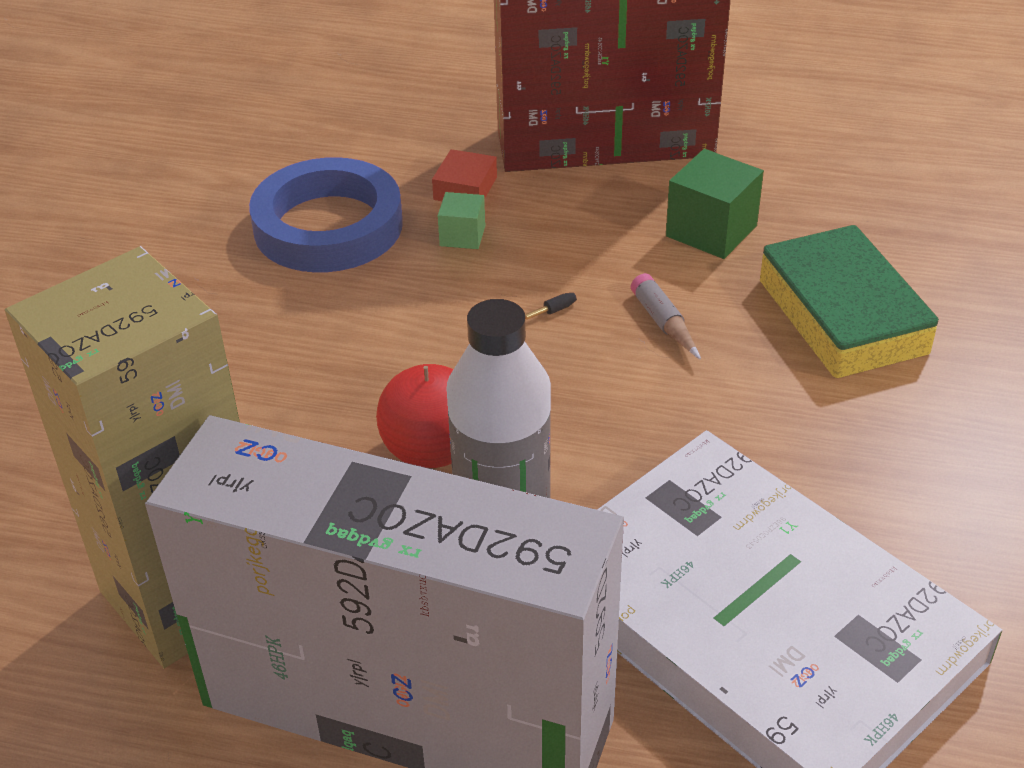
1. Which is more close to camera, the sponge near (x=847, y=301) or the book near (x=783, y=617)?
[1] the book
[2] the sponge
[1]
2. Is the box near (x=123, y=415) nearer to the camera than the marker near (x=663, y=311), or the other way round?
[1] the marker
[2] the box
[2]
3. camera to the spot at (x=236, y=1) distance pls
[1] 224.8 cm
[2] 75.8 cm
[3] 130.6 cm
[4] 387.2 cm
[3]
4. Compute the depth of the spot at (x=734, y=45) in camera coordinates.
[1] 56.5 cm
[2] 123.0 cm
[3] 83.3 cm
[2]
5. Is the spot at (x=683, y=22) nearer the camera than the spot at (x=213, y=649) is?
[1] No
[2] Yes
[1]
6. Given the spot at (x=797, y=586) and the spot at (x=435, y=243), return the one closer to the camera.
[1] the spot at (x=435, y=243)
[2] the spot at (x=797, y=586)
[2]
